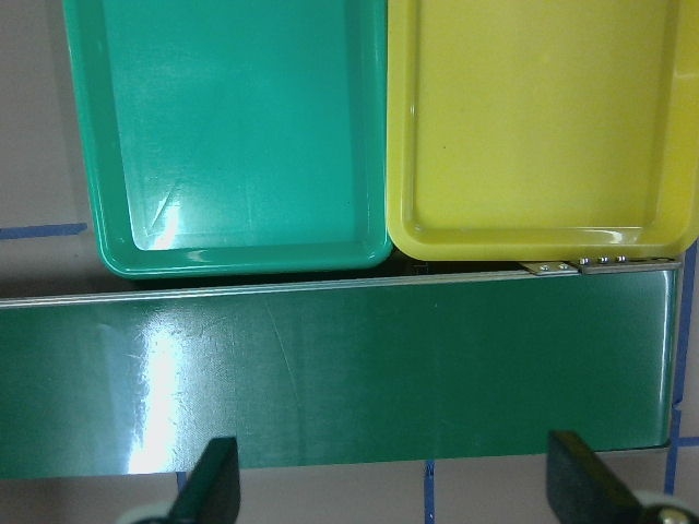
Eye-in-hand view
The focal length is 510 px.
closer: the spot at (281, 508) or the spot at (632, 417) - the spot at (632, 417)
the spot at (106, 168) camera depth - 426 mm
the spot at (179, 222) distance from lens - 447 mm
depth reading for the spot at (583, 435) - 412 mm
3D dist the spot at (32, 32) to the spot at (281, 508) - 486 mm
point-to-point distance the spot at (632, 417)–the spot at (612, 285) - 114 mm
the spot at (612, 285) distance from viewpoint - 387 mm
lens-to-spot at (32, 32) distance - 417 mm
